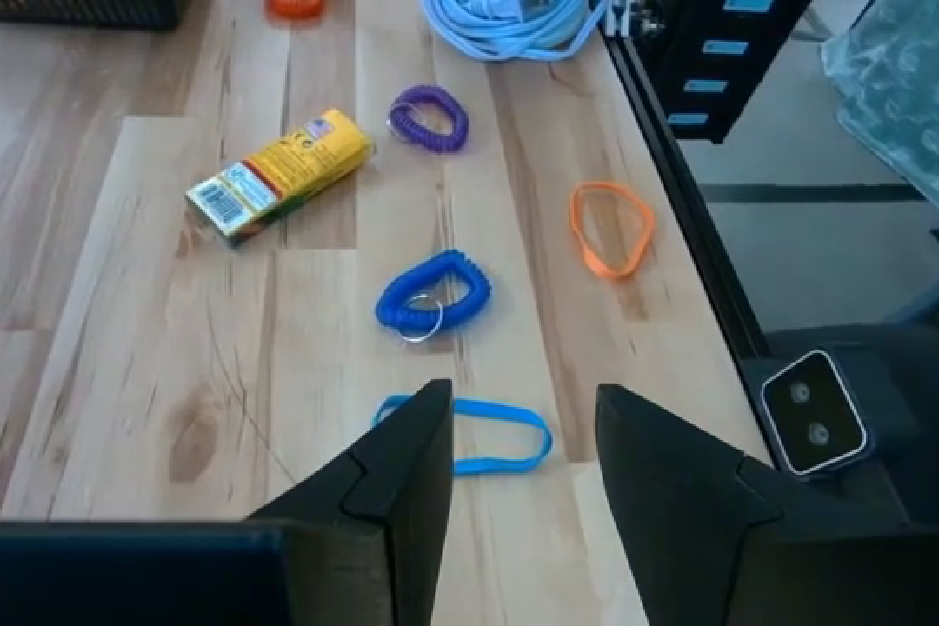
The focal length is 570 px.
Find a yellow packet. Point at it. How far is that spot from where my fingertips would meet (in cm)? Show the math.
Where the fingertips would meet: pixel (525, 416), depth ≈ 11.0 cm
Yellow packet: pixel (263, 188), depth ≈ 28.8 cm
Ahead = object depth − fingertip depth = 28.8 − 11.0 = 17.8 cm
Right of the fingertips ≈ -11.8 cm
Down from the fingertips ≈ -8.5 cm
Straight-line distance = √(ahead² + right² + down²) = √(17.8² + (-11.8)² + (-8.5)²) = 23.0 cm
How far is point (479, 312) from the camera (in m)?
0.279
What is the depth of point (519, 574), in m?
0.216
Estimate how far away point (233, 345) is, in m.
0.255
